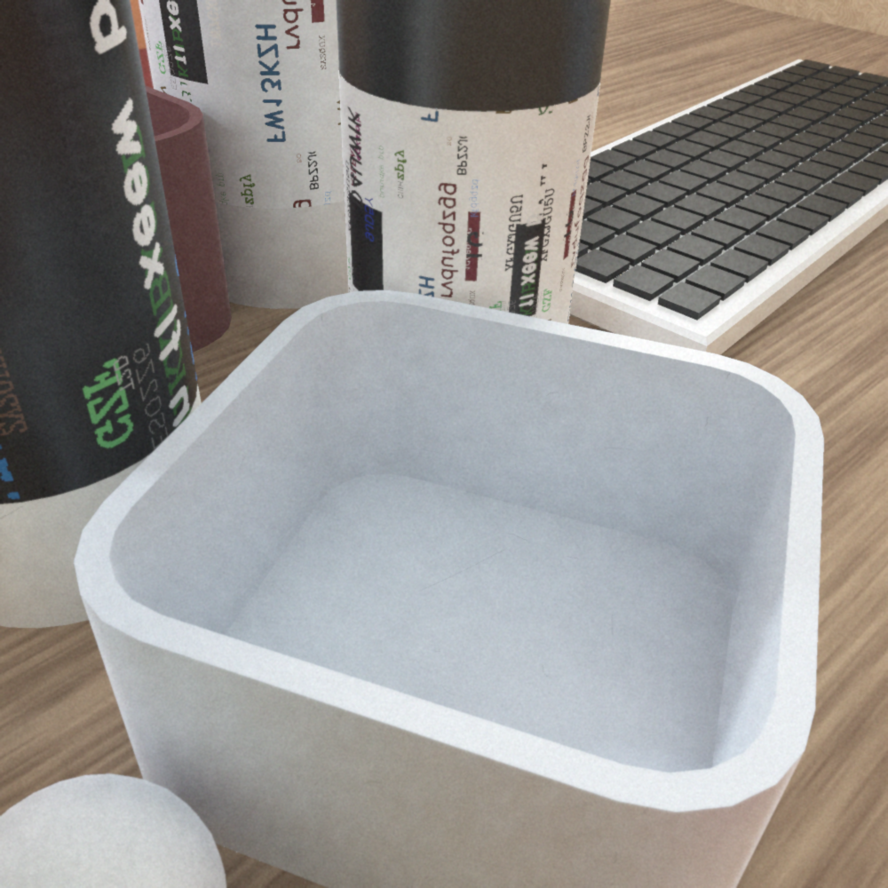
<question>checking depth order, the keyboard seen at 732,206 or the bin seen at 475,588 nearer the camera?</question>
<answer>Going with the bin.</answer>
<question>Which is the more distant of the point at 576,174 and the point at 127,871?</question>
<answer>The point at 576,174 sits farther back.</answer>
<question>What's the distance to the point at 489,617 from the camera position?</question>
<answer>Around 214 mm.</answer>
